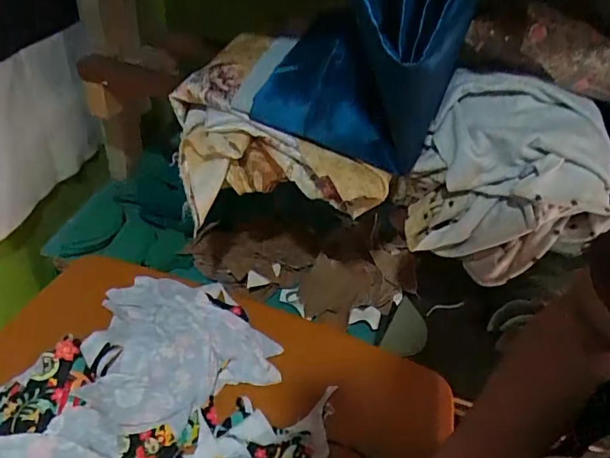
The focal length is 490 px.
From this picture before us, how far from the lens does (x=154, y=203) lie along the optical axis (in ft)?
2.57

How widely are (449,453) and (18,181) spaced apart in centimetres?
67.9

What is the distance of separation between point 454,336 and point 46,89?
0.75 m

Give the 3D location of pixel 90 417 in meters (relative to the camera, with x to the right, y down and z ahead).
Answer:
(-0.192, 0.168, 0.426)

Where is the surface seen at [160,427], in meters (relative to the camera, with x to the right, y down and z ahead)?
(-0.135, 0.185, 0.448)

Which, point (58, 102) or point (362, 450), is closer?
point (362, 450)

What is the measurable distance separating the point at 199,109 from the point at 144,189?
12.30 inches

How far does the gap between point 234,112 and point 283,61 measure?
98mm

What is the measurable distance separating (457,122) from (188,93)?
0.925 feet

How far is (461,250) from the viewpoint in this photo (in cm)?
51.9

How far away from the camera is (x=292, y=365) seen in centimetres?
52.0

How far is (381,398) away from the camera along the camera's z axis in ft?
1.64

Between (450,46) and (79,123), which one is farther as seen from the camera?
(79,123)

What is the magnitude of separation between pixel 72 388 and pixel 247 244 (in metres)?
0.34

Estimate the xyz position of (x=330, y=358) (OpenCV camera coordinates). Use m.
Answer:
(0.027, 0.142, 0.536)

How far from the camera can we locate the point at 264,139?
511 millimetres

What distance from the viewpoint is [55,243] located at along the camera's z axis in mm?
723

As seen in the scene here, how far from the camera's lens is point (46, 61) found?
0.71 meters

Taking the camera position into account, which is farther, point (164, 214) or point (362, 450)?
point (164, 214)

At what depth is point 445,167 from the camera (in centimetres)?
50.1

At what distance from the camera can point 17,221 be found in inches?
27.79

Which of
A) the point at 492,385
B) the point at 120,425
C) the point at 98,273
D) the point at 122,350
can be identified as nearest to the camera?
the point at 492,385

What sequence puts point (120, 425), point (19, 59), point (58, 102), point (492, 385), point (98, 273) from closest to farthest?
point (492, 385) < point (120, 425) < point (98, 273) < point (19, 59) < point (58, 102)
